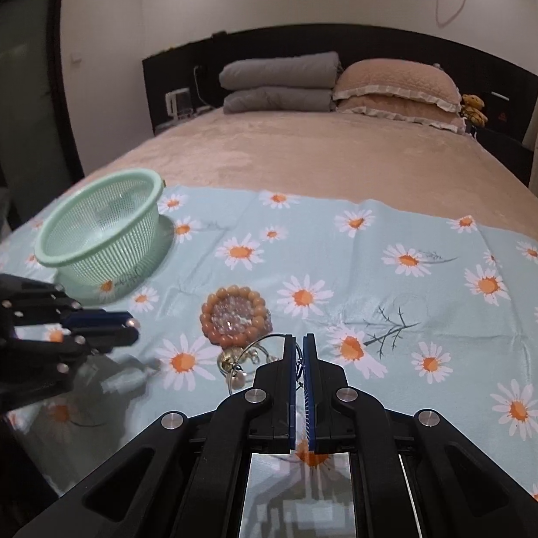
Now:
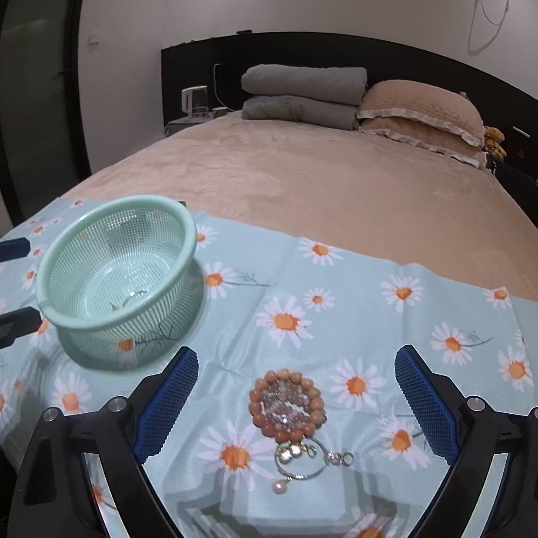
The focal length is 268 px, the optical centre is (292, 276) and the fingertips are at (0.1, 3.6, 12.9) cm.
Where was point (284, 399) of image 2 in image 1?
[232, 311]
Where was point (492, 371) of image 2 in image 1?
[457, 285]
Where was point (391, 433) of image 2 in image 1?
[339, 339]
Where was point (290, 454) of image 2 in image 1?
[233, 358]
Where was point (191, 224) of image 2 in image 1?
[158, 181]
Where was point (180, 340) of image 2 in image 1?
[150, 276]
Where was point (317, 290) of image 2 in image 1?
[273, 227]
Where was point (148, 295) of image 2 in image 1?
[118, 229]
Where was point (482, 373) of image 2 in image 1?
[445, 287]
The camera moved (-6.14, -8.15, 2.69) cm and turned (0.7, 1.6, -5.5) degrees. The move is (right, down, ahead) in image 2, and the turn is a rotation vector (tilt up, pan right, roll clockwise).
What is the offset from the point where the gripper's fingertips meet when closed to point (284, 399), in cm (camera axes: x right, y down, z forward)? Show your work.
In image 1: (232, 311)
Lens distortion: too large to triangulate
Estimated depth ≈ 22.5 cm
Right of the camera ≈ -0.7 cm
Down from the camera ≈ 11.1 cm
From the fingertips = (right, down, depth) − fingertips = (-0.7, 11.1, 22.5) − (0.1, 3.6, 12.9) = (-0.8, 7.5, 9.6) cm
Between the fingers? no
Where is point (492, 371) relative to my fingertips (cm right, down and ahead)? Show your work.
In image 1: (457, 285)
Lens distortion: too large to triangulate
Estimated depth ≈ 23.5 cm
Right of the camera ≈ 23.6 cm
Down from the camera ≈ 11.2 cm
From the fingertips = (right, down, depth) − fingertips = (23.6, 11.2, 23.5) − (0.1, 3.6, 12.9) = (23.5, 7.6, 10.6) cm
Between the fingers? no
